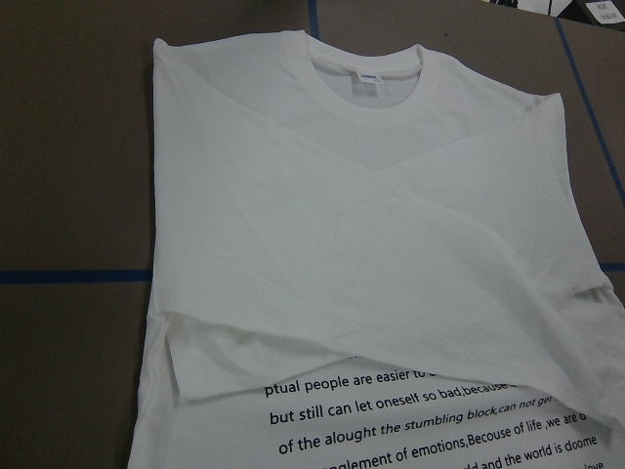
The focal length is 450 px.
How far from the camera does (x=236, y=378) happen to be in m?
0.353

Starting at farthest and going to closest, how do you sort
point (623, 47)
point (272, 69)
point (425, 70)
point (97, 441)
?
point (623, 47) > point (425, 70) > point (272, 69) > point (97, 441)

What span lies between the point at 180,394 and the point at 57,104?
0.891ft

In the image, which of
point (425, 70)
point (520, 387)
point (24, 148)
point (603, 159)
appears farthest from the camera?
point (603, 159)

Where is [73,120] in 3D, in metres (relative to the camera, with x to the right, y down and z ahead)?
(-0.209, -0.102, 0.396)

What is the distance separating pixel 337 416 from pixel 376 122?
0.305 meters

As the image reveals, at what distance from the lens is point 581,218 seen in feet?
1.782

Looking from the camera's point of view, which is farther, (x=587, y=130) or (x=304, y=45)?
(x=587, y=130)

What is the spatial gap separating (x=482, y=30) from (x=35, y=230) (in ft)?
1.944

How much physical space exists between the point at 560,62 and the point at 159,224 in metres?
0.606

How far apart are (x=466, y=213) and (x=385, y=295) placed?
0.468 feet

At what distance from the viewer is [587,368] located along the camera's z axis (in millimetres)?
437

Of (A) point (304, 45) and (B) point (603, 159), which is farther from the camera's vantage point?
(B) point (603, 159)

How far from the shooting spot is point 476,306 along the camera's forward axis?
1.453 feet

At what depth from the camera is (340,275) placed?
16.26 inches

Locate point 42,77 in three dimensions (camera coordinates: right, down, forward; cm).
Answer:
(-24.0, -14.2, 40.2)

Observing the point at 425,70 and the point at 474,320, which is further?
the point at 425,70

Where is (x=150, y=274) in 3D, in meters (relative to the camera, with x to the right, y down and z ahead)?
(-0.131, 0.030, 0.366)

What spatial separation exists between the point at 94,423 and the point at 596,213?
57.6 cm

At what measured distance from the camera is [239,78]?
466 mm

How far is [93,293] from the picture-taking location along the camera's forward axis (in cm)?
34.7

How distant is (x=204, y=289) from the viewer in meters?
0.369

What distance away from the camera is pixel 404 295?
425mm
